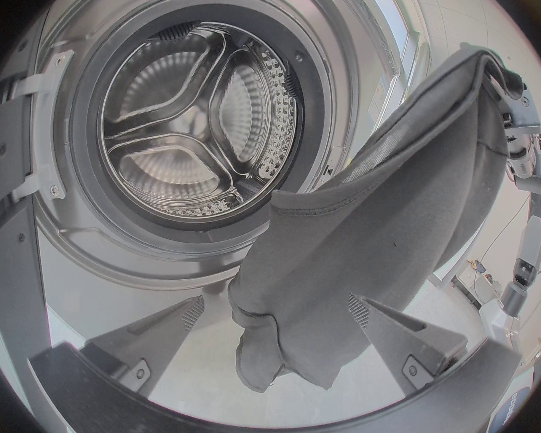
<question>please estimate depth for pixel (336, 153)
[a] 26.1 centimetres [b] 57.2 centimetres</question>
<answer>a</answer>
<question>How far into the scene is pixel (225, 245), counting from the camera?
[a] 23.0 centimetres [b] 45.1 centimetres</question>
<answer>a</answer>
<question>At what distance from the camera does pixel (266, 164) appear?
[a] 49.5 centimetres [b] 202.9 centimetres [c] 126.8 centimetres [d] 79.2 centimetres</question>
<answer>a</answer>
<question>What's the distance to pixel (223, 254) from the camera position?
[a] 50.0 centimetres [b] 23.7 centimetres</question>
<answer>b</answer>
<question>So how far away from us is pixel (234, 252) in this picture?
[a] 9.0 centimetres [b] 17.8 centimetres [c] 25.0 centimetres [d] 12.7 centimetres</question>
<answer>c</answer>
<question>closer one? pixel (341, 156) / pixel (207, 176)
[a] pixel (207, 176) [b] pixel (341, 156)</question>
<answer>b</answer>
